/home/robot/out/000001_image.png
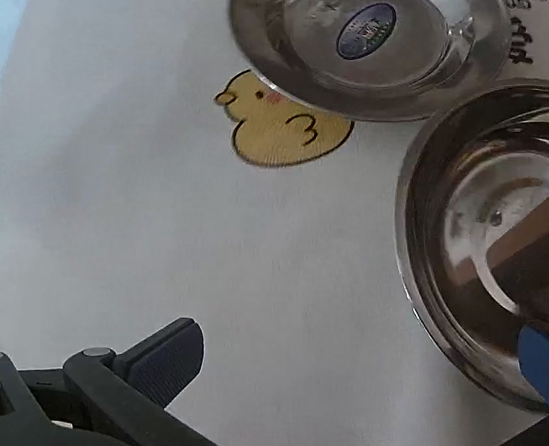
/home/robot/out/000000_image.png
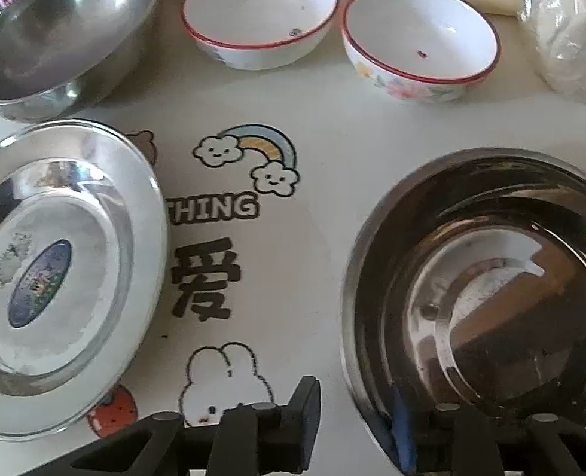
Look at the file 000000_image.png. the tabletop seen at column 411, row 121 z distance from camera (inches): 9.4
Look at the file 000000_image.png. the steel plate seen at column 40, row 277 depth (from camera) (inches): 8.1
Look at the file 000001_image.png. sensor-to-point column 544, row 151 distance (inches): 9.4
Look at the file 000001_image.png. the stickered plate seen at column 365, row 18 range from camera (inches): 10.9
